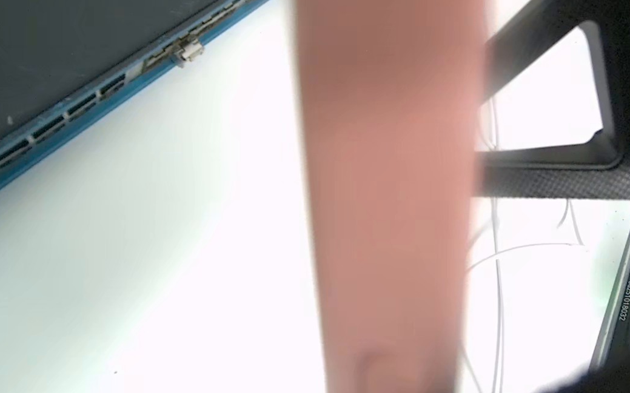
depth to the spot at column 223, row 189 = 0.232 m
the spot at column 201, row 267 camera depth = 0.225 m
direct distance the spot at column 295, row 352–the spot at column 86, row 206 = 0.123 m
3D dist the spot at column 201, row 267 to the spot at column 263, row 152 = 0.064 m
